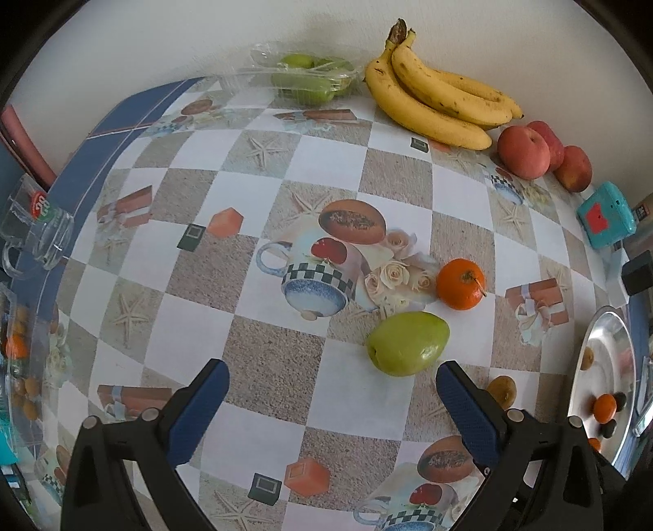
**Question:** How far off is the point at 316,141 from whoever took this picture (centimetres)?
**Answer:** around 22.0 centimetres

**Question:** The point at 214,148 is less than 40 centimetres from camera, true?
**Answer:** yes

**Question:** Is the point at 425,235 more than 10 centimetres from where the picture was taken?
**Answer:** yes

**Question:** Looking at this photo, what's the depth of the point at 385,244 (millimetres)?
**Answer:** around 190 millimetres

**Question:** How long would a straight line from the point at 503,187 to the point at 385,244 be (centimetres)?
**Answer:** around 17.7 centimetres

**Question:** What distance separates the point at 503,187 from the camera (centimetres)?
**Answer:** around 22.0 centimetres

